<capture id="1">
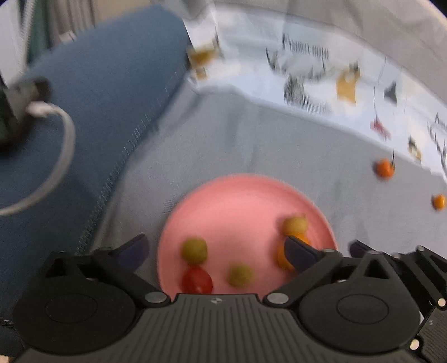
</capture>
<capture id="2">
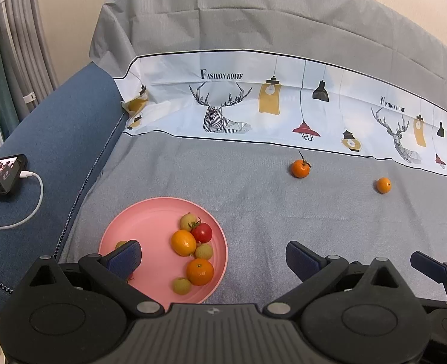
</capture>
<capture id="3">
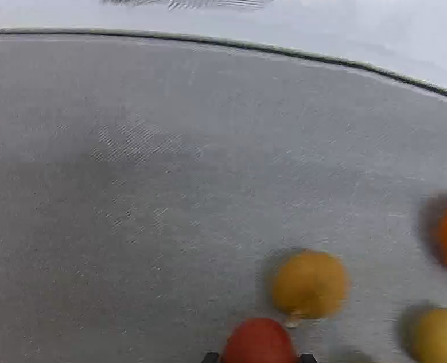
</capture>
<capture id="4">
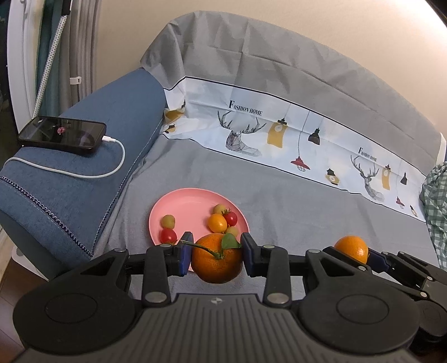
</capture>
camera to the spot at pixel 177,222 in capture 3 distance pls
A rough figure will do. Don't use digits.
eighteen centimetres

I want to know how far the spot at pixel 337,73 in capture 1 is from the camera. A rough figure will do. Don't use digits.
forty-one centimetres

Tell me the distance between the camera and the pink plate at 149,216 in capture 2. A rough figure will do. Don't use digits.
thirty-six centimetres

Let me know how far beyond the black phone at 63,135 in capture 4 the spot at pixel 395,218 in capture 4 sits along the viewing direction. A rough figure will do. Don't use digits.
thirty-seven centimetres

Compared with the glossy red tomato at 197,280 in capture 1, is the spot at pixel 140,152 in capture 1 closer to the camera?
no

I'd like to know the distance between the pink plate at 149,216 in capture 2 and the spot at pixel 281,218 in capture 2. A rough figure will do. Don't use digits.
twenty-three centimetres

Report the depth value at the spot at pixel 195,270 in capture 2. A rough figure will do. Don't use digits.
twenty-nine centimetres

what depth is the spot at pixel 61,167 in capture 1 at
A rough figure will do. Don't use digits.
ten centimetres

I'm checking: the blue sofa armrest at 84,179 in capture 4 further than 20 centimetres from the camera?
yes

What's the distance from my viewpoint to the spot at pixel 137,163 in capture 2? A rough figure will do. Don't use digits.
forty-five centimetres

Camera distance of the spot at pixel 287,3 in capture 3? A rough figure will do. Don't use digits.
twenty-three centimetres

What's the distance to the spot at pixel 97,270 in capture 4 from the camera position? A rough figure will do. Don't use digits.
eight centimetres

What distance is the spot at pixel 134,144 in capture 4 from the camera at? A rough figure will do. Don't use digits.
forty-three centimetres

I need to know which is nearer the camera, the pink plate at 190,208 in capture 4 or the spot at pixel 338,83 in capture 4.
the pink plate at 190,208 in capture 4

